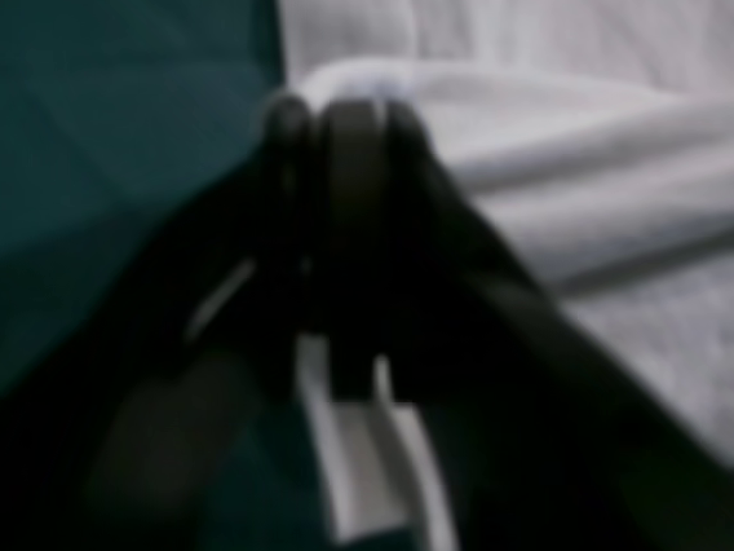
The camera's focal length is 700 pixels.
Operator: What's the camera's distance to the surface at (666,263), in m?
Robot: 0.16 m
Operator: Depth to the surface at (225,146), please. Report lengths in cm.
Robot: 14 cm
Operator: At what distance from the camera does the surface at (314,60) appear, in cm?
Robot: 15 cm
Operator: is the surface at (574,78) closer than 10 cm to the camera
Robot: no
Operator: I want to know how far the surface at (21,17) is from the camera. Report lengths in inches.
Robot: 5 in
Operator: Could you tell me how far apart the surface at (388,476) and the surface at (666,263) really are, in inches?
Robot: 3 in
